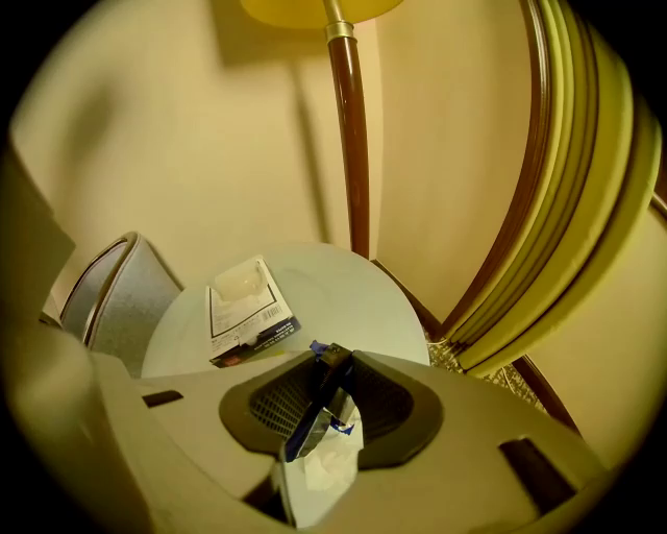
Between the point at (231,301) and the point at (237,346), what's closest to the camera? point at (237,346)
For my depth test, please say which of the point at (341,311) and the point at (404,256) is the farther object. point at (404,256)
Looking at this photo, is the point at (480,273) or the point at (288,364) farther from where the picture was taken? point at (480,273)
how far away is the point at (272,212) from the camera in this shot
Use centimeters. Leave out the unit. 59.8
